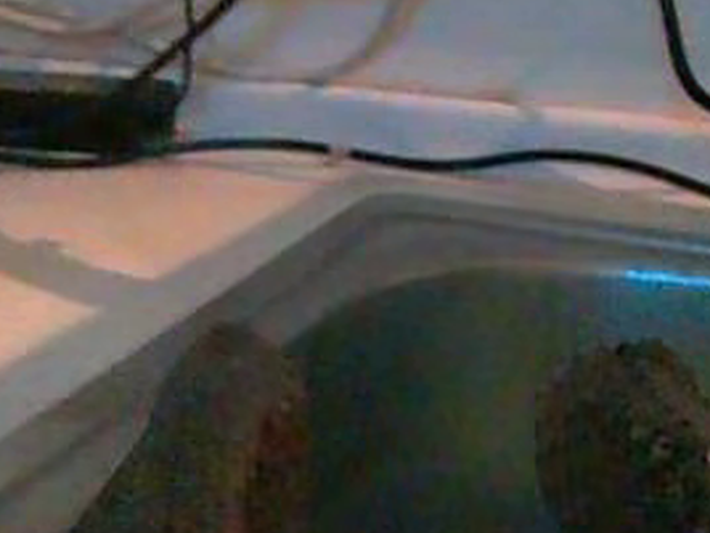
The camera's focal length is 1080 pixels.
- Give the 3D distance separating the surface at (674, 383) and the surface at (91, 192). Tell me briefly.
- The Euclidean distance from the surface at (674, 383) to the surface at (91, 192) measures 17.5 inches.
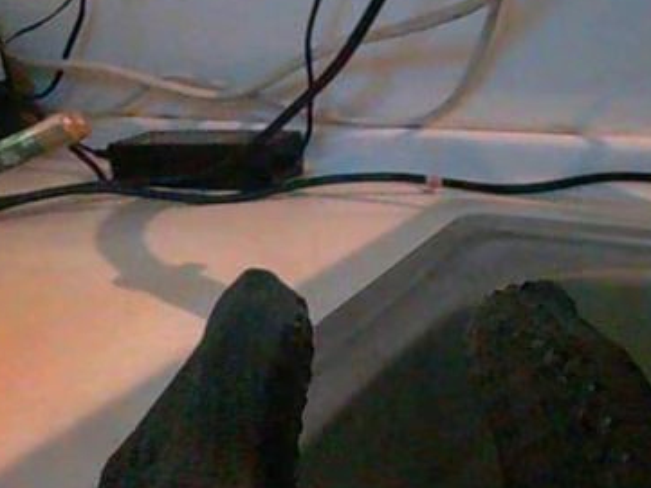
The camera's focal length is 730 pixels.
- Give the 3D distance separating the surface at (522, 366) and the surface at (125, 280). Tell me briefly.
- The Euclidean distance from the surface at (522, 366) to the surface at (125, 280) measures 11.6 inches.
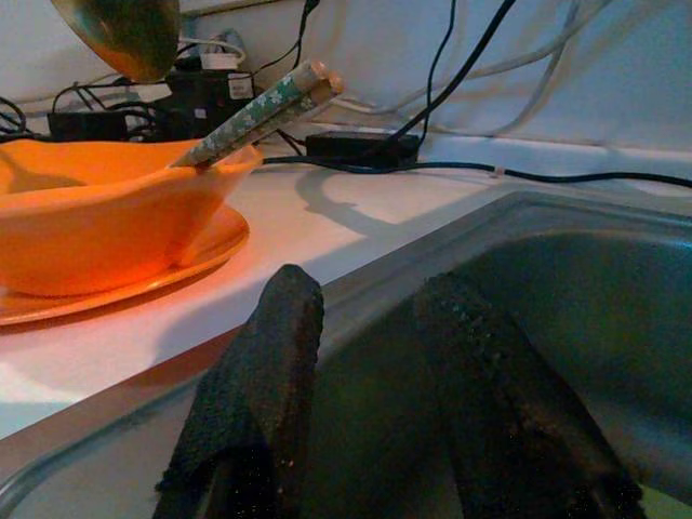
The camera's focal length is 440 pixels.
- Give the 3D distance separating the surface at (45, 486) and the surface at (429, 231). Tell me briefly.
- The Euclidean distance from the surface at (45, 486) to the surface at (429, 231) measures 10.0 inches.
